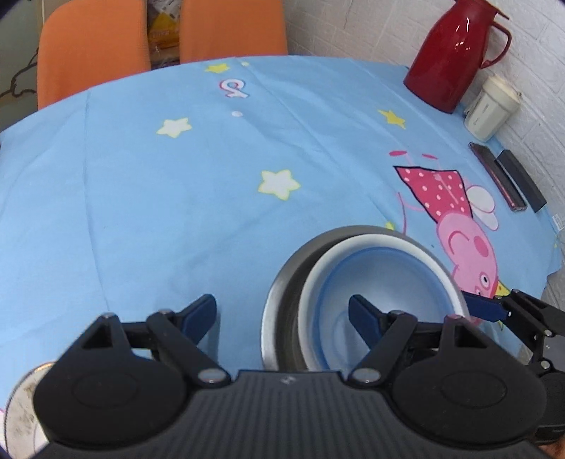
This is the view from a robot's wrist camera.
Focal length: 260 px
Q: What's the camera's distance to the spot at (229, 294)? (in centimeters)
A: 17.2
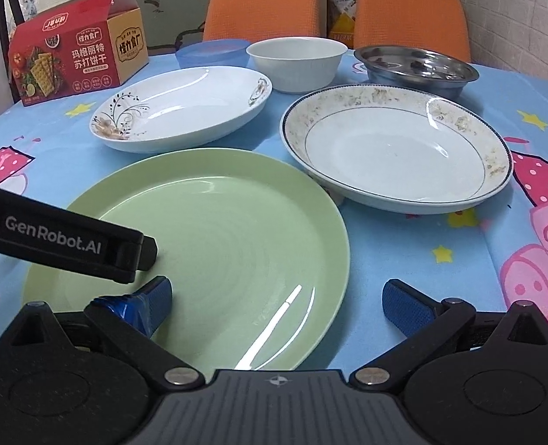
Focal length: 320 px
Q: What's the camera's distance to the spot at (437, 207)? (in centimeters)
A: 15.8
